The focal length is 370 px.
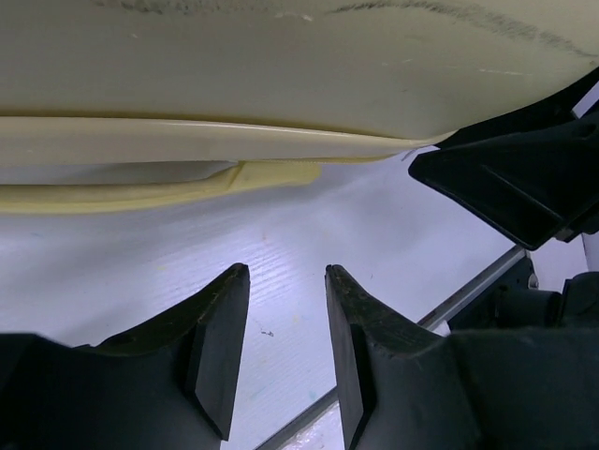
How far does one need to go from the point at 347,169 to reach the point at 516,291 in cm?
26.6

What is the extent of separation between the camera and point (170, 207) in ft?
0.745

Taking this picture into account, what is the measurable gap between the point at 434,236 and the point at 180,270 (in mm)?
264

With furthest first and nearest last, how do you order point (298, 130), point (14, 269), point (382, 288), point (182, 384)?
point (382, 288)
point (14, 269)
point (298, 130)
point (182, 384)

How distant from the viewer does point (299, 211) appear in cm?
28.4

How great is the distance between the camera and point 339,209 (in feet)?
1.008

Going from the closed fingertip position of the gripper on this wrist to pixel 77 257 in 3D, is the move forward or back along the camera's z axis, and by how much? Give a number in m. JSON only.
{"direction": "forward", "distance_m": 0.047}

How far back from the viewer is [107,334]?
202 millimetres

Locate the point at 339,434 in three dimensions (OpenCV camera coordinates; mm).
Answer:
(30, 163, 291)

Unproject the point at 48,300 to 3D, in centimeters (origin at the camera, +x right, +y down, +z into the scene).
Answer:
(-13.1, 3.6, 18.7)

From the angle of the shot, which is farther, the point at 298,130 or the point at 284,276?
the point at 284,276

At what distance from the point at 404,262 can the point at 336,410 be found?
0.146 metres

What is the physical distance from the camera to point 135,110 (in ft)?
0.261

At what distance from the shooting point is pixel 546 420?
29mm

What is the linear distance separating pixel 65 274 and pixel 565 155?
0.848 ft

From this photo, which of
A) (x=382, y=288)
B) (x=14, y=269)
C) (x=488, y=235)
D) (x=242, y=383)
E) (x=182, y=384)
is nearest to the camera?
(x=182, y=384)

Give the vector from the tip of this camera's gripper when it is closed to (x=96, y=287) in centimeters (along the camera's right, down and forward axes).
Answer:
(-10.8, 1.5, 5.1)

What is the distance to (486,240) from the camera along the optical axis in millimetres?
441

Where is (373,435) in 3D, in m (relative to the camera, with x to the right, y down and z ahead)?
(0.013, 0.038, 0.068)

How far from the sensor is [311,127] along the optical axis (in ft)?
0.377

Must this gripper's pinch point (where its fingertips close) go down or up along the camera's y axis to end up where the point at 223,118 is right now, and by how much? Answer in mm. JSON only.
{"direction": "up", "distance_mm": 45}

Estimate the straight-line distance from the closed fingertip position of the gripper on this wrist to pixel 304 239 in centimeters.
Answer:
13.7

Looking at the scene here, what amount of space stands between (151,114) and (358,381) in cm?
7.2

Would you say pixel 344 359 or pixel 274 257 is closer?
pixel 344 359

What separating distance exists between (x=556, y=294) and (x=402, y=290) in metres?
0.183

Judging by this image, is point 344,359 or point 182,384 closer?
point 182,384

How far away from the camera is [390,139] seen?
14.5cm
